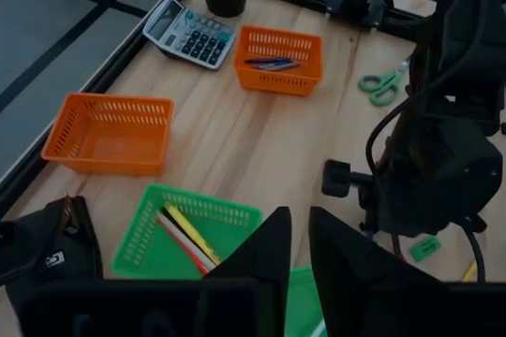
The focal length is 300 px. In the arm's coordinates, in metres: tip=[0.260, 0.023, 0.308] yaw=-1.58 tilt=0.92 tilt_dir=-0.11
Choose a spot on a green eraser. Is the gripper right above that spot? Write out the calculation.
Green eraser: at (429, 244)
Spot straight below the gripper: (253, 321)
Gap right in the picture ~ 0.257 m
Gap up in the picture ~ 0.104 m
Picture right, in the arm's axes = (cos(yaw), sin(yaw)) = (cos(-1.58), sin(-1.58)) = (-0.009, -1.000)
Picture up, in the arm's axes = (-sin(yaw), cos(yaw)) = (1.000, -0.009)
Move = gap right * picture right + gap up * picture up = 0.257 * (-0.009, -1.000) + 0.104 * (1.000, -0.009) = (0.102, -0.258) m
New position = tip + move = (0.260, 0.023) + (0.102, -0.258) = (0.362, -0.235) m
Length of the move = sqrt(0.102**2 + (-0.258)**2) = 0.277 m
Lined up (within 0.02 m)? 0.277 >= 0.02, so no
